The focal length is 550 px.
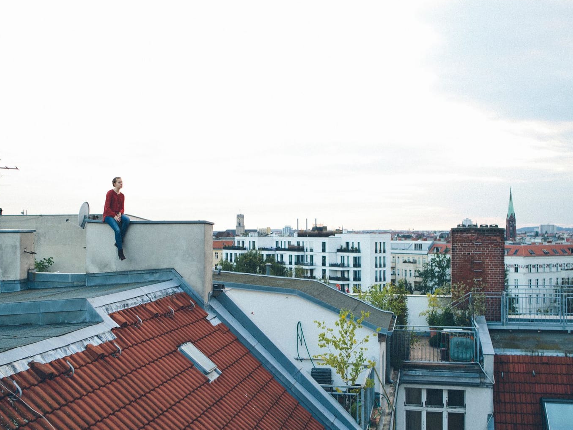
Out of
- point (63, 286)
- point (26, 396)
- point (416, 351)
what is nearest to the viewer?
point (26, 396)

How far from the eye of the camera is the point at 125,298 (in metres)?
6.76

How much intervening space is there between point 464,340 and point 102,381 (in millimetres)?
11788

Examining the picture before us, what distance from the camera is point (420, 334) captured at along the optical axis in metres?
18.3

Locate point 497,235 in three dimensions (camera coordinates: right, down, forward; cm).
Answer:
(660, 63, 1756)

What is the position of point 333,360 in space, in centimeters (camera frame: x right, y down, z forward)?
(87, 273, 1031)

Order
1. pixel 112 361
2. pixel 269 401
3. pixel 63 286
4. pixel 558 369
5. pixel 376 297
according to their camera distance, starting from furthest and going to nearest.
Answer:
1. pixel 376 297
2. pixel 558 369
3. pixel 63 286
4. pixel 269 401
5. pixel 112 361

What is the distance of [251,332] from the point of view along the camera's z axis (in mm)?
8475

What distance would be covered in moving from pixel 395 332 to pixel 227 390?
9.59 metres

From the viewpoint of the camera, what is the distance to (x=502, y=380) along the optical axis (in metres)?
13.7

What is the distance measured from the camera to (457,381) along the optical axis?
1370cm

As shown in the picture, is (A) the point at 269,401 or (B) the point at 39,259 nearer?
(A) the point at 269,401

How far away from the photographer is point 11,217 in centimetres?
2641

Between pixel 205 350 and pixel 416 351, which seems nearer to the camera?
pixel 205 350

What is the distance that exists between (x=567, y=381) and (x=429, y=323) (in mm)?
4695

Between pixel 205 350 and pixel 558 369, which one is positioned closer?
pixel 205 350

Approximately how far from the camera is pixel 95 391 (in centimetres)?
476

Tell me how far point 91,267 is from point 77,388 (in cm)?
445

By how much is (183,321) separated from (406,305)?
13964 mm

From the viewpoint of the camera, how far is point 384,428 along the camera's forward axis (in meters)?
11.2

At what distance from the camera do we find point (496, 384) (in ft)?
44.8

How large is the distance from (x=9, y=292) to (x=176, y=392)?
5499 millimetres

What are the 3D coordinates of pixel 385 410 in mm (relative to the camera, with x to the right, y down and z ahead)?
(2252, 4463, 12601)
